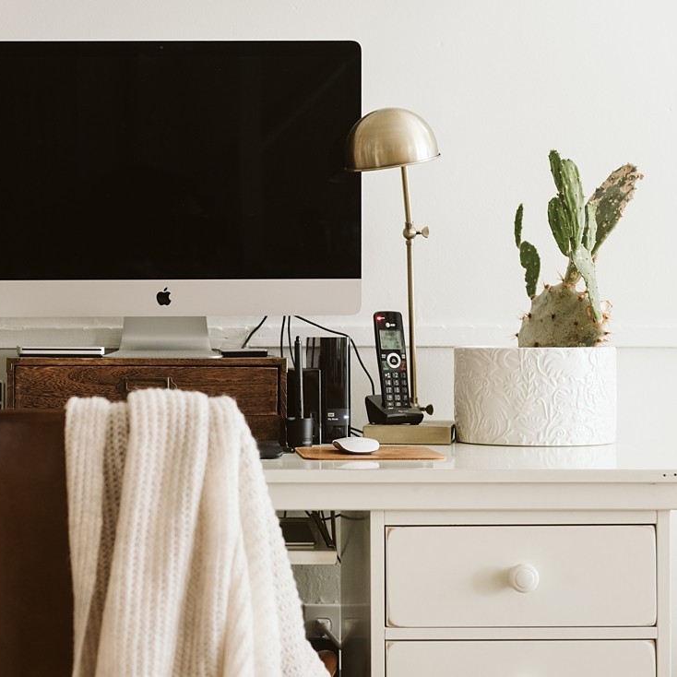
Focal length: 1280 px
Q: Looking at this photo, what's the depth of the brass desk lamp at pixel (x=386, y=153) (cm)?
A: 203.9cm
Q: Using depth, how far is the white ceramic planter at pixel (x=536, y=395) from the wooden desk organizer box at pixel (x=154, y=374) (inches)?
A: 23.5in
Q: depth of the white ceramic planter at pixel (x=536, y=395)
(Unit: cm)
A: 197.1cm
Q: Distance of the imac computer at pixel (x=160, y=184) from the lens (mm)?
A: 2128mm
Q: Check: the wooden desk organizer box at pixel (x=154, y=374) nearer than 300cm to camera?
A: yes
